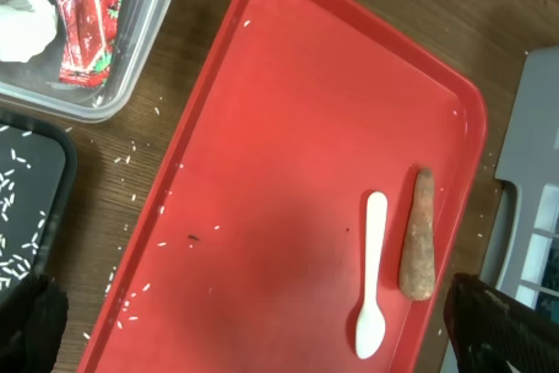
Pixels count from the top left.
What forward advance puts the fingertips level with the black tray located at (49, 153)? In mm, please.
177 mm

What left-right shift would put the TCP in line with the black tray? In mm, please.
143 mm to the left

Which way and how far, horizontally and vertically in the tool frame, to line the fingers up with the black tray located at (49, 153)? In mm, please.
143 mm to the left, then 50 mm down

